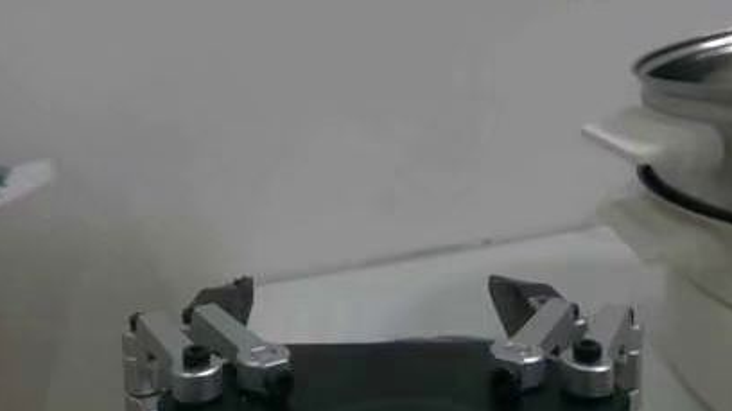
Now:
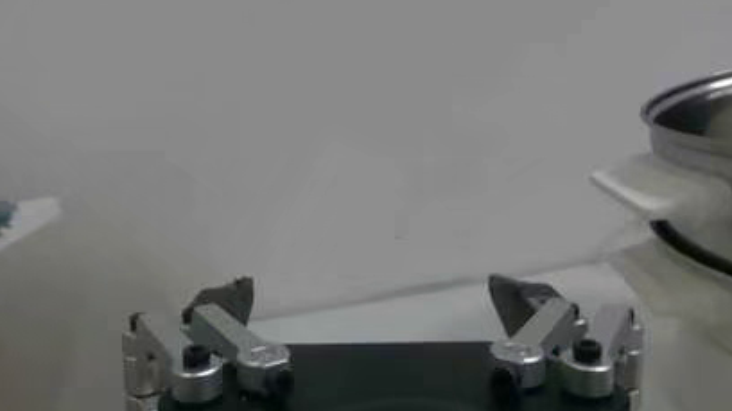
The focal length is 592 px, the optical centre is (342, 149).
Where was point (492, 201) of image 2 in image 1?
[485, 168]
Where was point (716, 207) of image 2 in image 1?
[704, 152]
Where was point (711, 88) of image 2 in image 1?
[702, 48]
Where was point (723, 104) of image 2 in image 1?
[714, 64]
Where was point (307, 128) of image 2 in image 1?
[301, 94]
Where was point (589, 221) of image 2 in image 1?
[580, 188]
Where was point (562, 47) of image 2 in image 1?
[555, 13]
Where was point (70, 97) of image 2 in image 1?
[63, 63]
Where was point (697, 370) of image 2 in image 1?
[683, 318]
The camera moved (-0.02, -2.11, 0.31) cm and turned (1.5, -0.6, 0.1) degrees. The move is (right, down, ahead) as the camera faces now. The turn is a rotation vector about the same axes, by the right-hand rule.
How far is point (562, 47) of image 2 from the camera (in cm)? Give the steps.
Match in image 1: (555, 13)
Lens distortion: small
Corrected for the turn = (555, 13) rotated by (-1.5, 0.6, -0.1) degrees = (561, 28)
Parallax in y = 28 - 47 = -19 px
Pixels from centre = 28 - 149 = -121 px
Depth = (focal length * move down - pixels from centre * move ahead) / parallax = (592 * (-2.11) - (-121) * 0.31) / (-19) = (-1249.12 - (-37.51)) / (-19) = -1211.61 / (-19) = 63.8 cm
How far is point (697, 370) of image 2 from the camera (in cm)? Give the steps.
Match in image 1: (683, 318)
Lens distortion: small
Corrected for the turn = (683, 318) rotated by (-1.5, 0.6, -0.1) degrees = (694, 335)
Parallax in y = 335 - 370 = -35 px
Pixels from centre = 335 - 149 = 186 px
Depth = (focal length * move down - pixels from centre * move ahead) / parallax = (592 * (-2.11) - 186 * 0.31) / (-35) = (-1249.12 - 57.66) / (-35) = -1306.78 / (-35) = 37.3 cm
